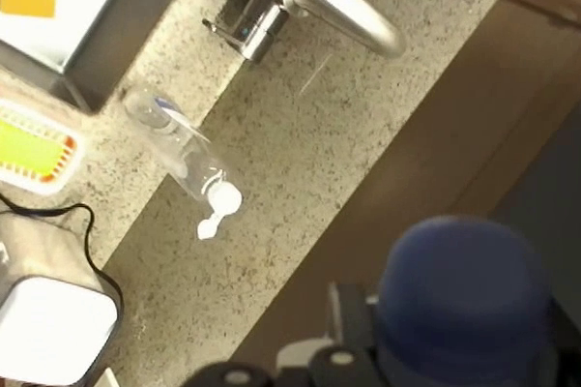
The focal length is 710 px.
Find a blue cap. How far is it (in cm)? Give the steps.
Pixel: (461, 286)
Edge pixels: (379, 294), (548, 307)
Apparent size = √((548 - 379)² + (307 - 294)²) = 169 px
Physical size ≈ 3.6 cm
Depth = focal length · physical size / apparent size = 710 · 3.6 / 169 = 15.1 cm
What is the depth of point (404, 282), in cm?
15.5
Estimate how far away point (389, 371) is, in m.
0.15
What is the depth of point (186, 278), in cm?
85.5
